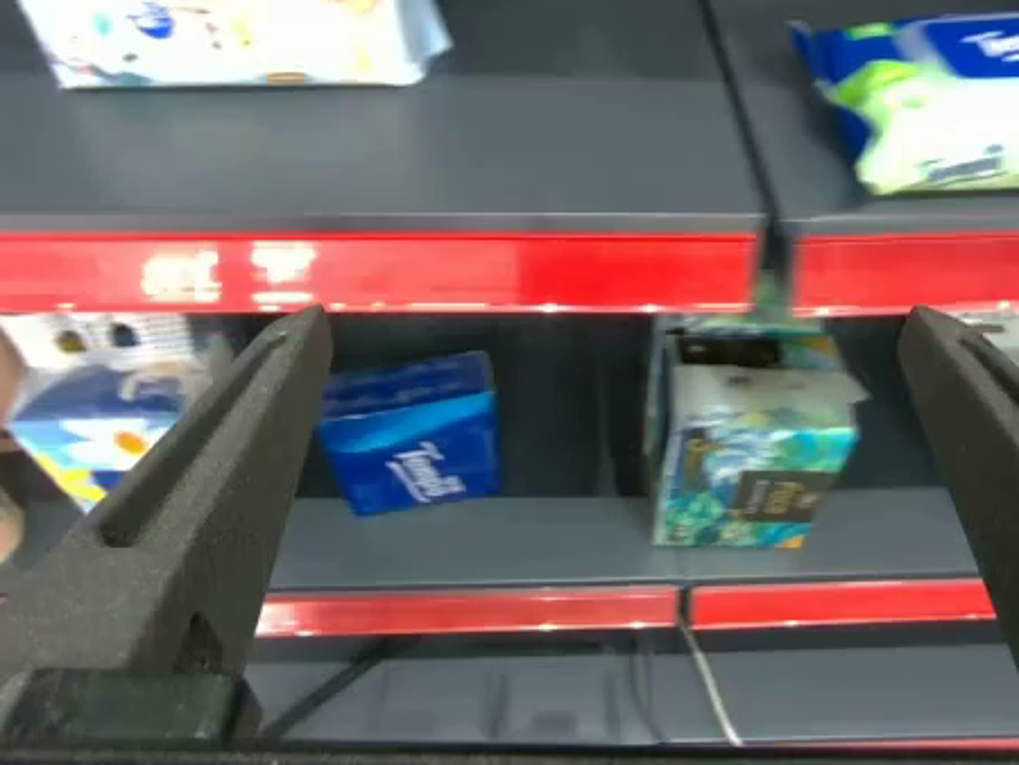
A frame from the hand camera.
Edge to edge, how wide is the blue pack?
15.0 centimetres

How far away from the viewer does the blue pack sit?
65.6 centimetres

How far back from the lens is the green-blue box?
56.0 centimetres

